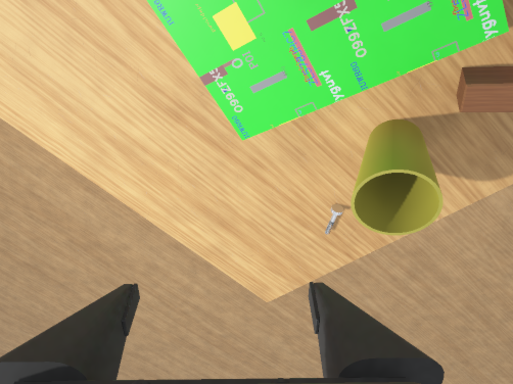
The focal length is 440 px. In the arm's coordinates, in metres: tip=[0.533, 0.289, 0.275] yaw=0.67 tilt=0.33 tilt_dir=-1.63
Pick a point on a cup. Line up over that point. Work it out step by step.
Cup: pixel (397, 192)
Where the gripper would land: (314, 8)
Offset right in the image ~ 0.100 m
Offset up in the image ~ -0.152 m
Image right, in the arm's axes = (cos(yaw), sin(yaw)) = (cos(0.67), sin(0.67)) = (0.784, 0.621)
Image up, in the arm's axes = (-sin(yaw), cos(yaw)) = (-0.621, 0.784)
Move = offset right * image right + offset up * image up = 0.100 * (0.784, 0.621) + (-0.152) * (-0.621, 0.784) = (0.173, -0.057) m
Goal = tip + move = (0.533, 0.289) + (0.173, -0.057) = (0.706, 0.232) m
Length of the move = sqrt(0.173**2 + (-0.057)**2) = 0.182 m
Already lined up (within 0.02 m)? 0.182 >= 0.02, so no
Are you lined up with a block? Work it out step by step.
Block: pixel (501, 89)
Where the gripper would land: (314, 8)
Offset right in the image ~ 0.155 m
Offset up in the image ~ -0.043 m
Image right, in the arm's axes = (cos(yaw), sin(yaw)) = (cos(0.67), sin(0.67)) = (0.784, 0.621)
Image up, in the arm's axes = (-sin(yaw), cos(yaw)) = (-0.621, 0.784)
Move = offset right * image right + offset up * image up = 0.155 * (0.784, 0.621) + (-0.043) * (-0.621, 0.784) = (0.148, 0.063) m
Goal = tip + move = (0.533, 0.289) + (0.148, 0.063) = (0.681, 0.352) m
Length of the move = sqrt(0.148**2 + 0.063**2) = 0.161 m
Lined up (within 0.02 m)? 0.161 >= 0.02, so no
